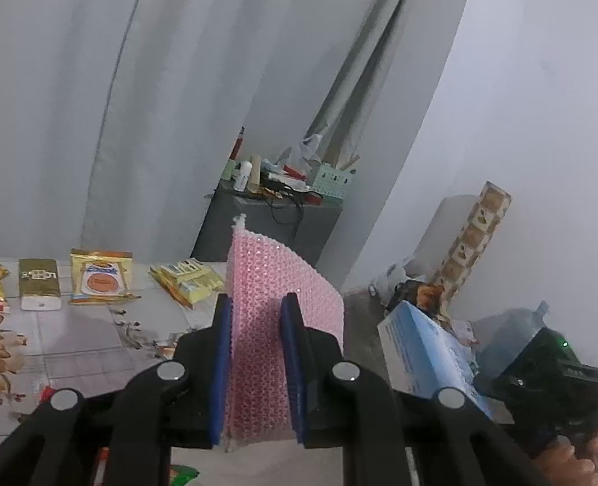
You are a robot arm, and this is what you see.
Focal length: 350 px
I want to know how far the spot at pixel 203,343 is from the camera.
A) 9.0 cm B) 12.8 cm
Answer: A
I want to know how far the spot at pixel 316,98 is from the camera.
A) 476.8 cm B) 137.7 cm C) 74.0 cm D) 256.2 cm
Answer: B
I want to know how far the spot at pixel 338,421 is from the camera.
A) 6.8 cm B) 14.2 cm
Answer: A
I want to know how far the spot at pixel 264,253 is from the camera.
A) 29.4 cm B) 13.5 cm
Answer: B
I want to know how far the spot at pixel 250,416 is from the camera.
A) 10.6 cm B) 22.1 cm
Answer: A
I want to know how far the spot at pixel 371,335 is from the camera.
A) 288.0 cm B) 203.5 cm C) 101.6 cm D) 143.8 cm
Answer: D
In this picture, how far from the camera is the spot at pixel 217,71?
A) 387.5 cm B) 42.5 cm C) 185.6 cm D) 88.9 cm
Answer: D
